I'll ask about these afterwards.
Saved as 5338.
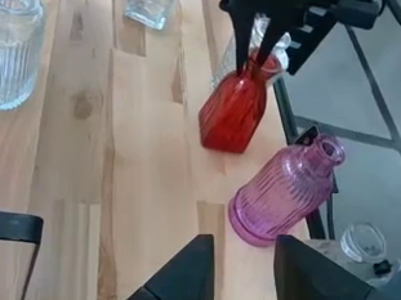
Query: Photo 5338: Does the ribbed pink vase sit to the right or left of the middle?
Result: right
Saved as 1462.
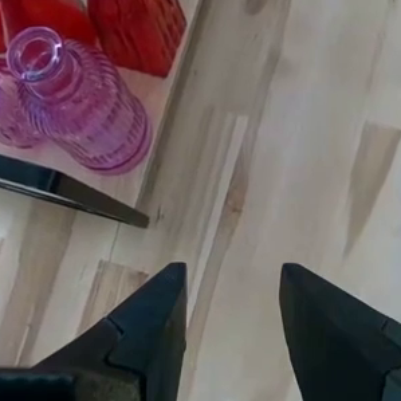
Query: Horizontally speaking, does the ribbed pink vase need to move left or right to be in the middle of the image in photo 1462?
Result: right
